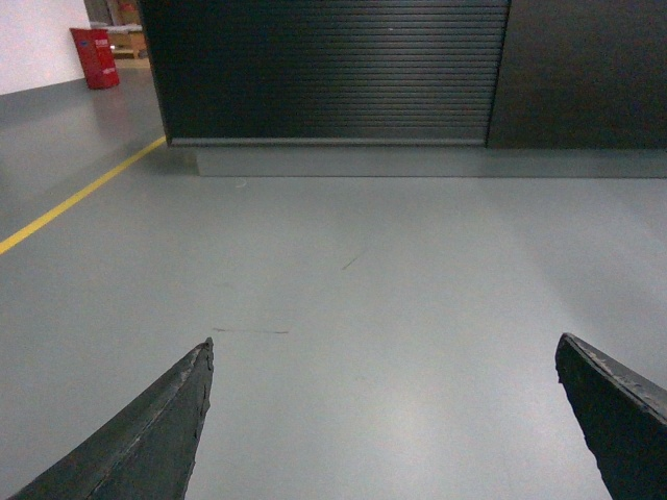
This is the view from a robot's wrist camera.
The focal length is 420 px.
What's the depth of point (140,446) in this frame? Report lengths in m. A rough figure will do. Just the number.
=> 0.07
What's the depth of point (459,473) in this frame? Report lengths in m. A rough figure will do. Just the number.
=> 0.68
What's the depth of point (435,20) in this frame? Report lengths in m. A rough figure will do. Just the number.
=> 1.48
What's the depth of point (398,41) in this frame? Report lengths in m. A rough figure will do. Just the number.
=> 1.52
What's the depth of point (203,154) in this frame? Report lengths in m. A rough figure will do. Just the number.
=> 1.80
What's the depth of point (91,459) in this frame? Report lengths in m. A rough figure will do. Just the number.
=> 0.07
